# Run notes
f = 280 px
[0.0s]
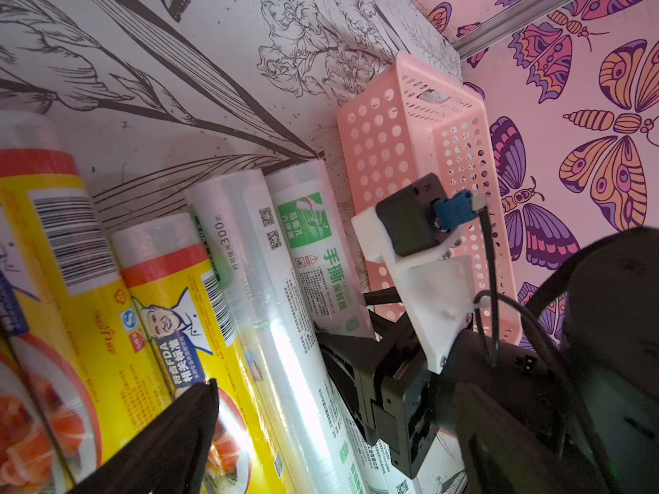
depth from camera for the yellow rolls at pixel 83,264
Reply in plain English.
Measured from the camera, the yellow rolls at pixel 83,264 is 116 mm away.
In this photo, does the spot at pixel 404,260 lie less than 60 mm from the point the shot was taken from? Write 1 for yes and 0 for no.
0
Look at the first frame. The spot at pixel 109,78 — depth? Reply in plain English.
The spot at pixel 109,78 lies at roughly 157 mm from the camera.
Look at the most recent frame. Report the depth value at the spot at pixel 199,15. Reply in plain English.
Along the camera's viewing axis, the spot at pixel 199,15 is 196 mm out.
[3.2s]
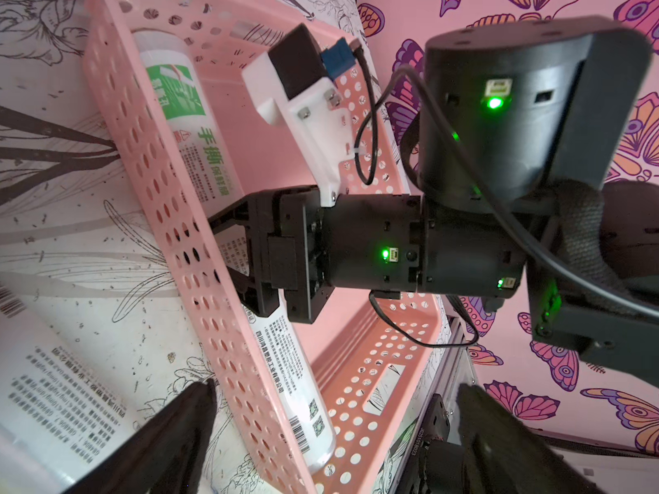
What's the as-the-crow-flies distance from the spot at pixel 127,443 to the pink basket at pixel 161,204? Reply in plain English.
Between the spot at pixel 127,443 and the pink basket at pixel 161,204, the distance is 132 mm.
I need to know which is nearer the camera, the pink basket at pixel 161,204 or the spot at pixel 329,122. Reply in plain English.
Of the pink basket at pixel 161,204 and the spot at pixel 329,122, nearest the camera position is the spot at pixel 329,122.
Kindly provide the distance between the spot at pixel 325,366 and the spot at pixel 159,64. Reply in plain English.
The direct distance between the spot at pixel 325,366 and the spot at pixel 159,64 works out to 279 mm.
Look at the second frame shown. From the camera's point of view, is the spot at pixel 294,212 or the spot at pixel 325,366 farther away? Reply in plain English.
Given the spot at pixel 325,366 and the spot at pixel 294,212, the farther one from the lens is the spot at pixel 325,366.
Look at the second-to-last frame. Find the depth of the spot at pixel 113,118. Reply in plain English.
Along the camera's viewing axis, the spot at pixel 113,118 is 157 mm out.
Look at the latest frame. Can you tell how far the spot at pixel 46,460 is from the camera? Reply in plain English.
The distance between the lens and the spot at pixel 46,460 is 118 mm.
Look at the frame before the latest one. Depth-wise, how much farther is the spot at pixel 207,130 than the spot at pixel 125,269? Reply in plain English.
The front-to-back separation from the spot at pixel 125,269 back to the spot at pixel 207,130 is 62 mm.
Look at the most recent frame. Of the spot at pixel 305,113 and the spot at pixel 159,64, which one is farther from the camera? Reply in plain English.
Seen from the camera, of the spot at pixel 159,64 and the spot at pixel 305,113 the further one is the spot at pixel 159,64.
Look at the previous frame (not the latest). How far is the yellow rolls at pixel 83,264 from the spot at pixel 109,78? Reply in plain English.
The distance from the yellow rolls at pixel 83,264 to the spot at pixel 109,78 is 107 mm.
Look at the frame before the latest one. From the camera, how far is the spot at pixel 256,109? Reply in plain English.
The range from the camera to the spot at pixel 256,109 is 221 mm.
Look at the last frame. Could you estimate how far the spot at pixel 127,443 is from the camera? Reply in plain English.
The camera is separated from the spot at pixel 127,443 by 68 mm.
